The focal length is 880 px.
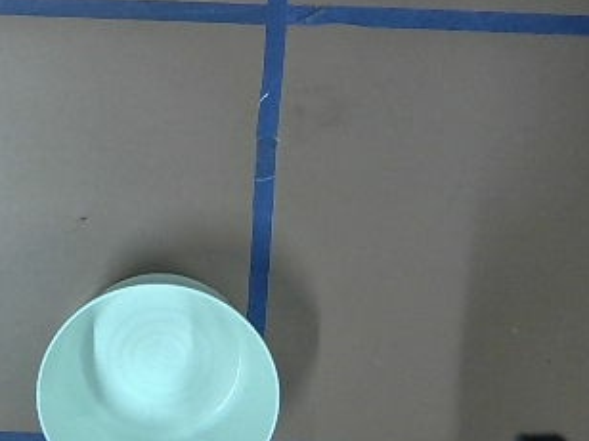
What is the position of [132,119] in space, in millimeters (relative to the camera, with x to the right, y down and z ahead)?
(-82, -51, 440)

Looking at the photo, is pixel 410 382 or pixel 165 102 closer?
pixel 165 102

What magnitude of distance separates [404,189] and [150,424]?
18.8 centimetres

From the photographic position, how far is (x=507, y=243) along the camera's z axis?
48.2 centimetres

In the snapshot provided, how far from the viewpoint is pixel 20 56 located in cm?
42.4

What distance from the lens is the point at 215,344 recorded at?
47.9 centimetres

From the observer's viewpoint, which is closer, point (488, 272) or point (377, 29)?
point (377, 29)

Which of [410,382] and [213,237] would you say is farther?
[410,382]

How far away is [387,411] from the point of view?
1.658 ft

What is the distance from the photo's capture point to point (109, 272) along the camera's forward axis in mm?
464

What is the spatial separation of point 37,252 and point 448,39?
237 millimetres

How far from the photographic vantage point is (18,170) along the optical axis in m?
0.44

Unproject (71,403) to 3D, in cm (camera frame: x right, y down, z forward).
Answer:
(-11.6, 9.6, 46.2)

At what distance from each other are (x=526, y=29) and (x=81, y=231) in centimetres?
24.7

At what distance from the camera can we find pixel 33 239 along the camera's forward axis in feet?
1.49

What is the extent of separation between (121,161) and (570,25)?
0.23 m

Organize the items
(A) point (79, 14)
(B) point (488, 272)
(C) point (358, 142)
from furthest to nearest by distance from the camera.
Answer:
(B) point (488, 272) > (C) point (358, 142) > (A) point (79, 14)

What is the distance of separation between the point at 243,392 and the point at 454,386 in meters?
0.12

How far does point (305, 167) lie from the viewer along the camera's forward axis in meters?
0.46

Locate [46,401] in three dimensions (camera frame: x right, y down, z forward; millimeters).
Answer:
(-124, 92, 443)

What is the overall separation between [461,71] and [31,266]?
243mm

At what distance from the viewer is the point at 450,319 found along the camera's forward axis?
0.49 meters

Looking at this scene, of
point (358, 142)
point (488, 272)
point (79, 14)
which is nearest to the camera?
point (79, 14)
